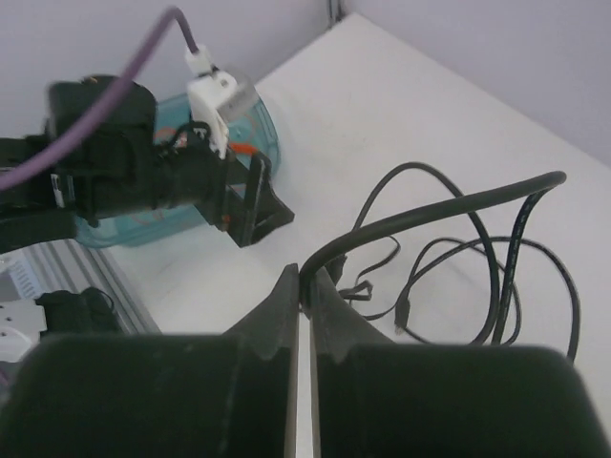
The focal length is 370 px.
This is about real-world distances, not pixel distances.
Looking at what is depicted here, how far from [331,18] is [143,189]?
737 millimetres

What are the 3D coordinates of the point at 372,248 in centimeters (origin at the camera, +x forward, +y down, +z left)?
(59.0, 2.3, -10.5)

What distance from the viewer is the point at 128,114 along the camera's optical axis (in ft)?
0.874

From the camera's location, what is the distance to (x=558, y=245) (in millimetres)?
551

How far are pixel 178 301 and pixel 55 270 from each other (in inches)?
9.82

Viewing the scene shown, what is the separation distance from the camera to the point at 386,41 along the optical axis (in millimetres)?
768

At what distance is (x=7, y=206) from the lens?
0.861 ft

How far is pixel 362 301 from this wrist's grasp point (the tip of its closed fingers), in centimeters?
42.7

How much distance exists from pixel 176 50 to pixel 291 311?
28.22 inches

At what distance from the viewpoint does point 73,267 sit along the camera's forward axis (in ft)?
2.151

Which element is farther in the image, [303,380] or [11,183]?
[303,380]

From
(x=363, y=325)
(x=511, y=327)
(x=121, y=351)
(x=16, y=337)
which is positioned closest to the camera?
(x=121, y=351)

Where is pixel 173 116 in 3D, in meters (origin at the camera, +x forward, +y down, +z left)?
(0.687, -0.217, 0.247)

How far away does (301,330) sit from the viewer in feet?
1.812

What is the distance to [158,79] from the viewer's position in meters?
0.691

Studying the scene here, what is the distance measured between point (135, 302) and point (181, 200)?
343 mm

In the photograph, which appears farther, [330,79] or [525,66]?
[330,79]

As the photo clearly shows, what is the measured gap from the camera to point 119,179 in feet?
0.983

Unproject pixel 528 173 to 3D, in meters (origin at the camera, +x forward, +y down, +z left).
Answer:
(0.604, -0.099, -0.363)

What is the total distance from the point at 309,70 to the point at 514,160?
0.429 m

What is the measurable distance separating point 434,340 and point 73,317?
1.600 feet

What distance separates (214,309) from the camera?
588 mm

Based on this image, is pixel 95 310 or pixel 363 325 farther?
pixel 95 310

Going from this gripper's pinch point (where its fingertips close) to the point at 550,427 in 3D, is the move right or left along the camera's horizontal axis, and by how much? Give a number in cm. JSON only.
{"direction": "right", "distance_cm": 2.1}

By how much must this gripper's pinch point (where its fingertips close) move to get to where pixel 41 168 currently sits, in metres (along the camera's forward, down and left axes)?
(0.106, -0.063, 0.183)

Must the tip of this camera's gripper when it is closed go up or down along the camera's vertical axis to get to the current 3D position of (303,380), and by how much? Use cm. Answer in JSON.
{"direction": "down", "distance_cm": 18.9}

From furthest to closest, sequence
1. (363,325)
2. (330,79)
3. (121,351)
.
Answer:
(330,79) > (363,325) > (121,351)
